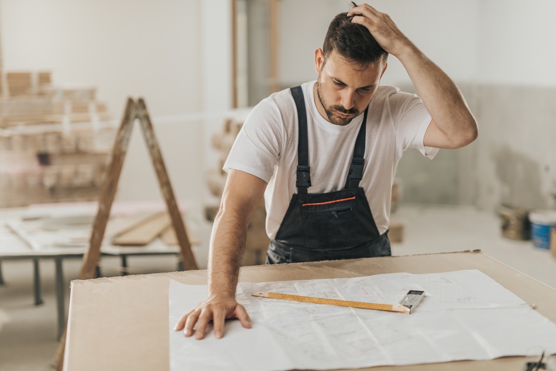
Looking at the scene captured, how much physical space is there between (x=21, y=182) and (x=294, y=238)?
4116mm

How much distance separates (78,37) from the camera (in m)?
6.01

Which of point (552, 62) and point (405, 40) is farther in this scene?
point (552, 62)

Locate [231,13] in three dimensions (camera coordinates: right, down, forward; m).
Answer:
(-0.54, -2.01, 6.38)

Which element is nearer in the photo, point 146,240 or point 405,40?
point 405,40

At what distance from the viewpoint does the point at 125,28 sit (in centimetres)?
618

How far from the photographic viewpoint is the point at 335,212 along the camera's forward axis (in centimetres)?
197

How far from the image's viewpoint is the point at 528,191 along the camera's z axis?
5.36 m

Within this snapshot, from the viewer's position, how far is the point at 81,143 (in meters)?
5.52

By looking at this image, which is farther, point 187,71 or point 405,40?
point 187,71

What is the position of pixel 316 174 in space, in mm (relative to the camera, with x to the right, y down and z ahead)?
(141, -41, 1982)

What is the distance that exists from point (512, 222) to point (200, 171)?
3.58 meters

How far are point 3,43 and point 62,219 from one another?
9.79 feet

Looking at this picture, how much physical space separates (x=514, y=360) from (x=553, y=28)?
15.0 ft

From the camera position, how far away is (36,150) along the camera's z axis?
211 inches

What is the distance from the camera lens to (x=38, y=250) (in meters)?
3.18

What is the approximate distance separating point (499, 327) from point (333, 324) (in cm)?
39

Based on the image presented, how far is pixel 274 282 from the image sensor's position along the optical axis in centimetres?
158

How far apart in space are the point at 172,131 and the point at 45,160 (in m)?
1.62

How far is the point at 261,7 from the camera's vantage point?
6.47 metres

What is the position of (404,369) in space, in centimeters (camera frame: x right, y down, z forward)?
(26, 38, 112)

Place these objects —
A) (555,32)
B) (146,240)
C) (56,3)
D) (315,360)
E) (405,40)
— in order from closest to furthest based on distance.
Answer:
(315,360) → (405,40) → (146,240) → (555,32) → (56,3)

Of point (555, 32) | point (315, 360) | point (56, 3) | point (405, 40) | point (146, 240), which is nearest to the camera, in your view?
point (315, 360)
